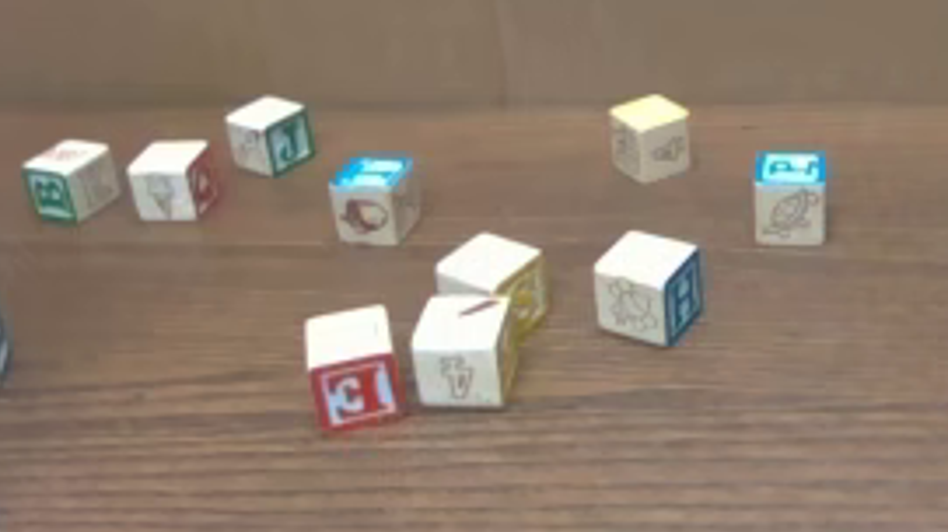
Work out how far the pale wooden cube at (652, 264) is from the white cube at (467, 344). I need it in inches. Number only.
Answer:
3.1
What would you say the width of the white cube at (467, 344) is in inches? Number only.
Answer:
1.5
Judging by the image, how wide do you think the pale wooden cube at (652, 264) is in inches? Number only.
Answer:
1.6
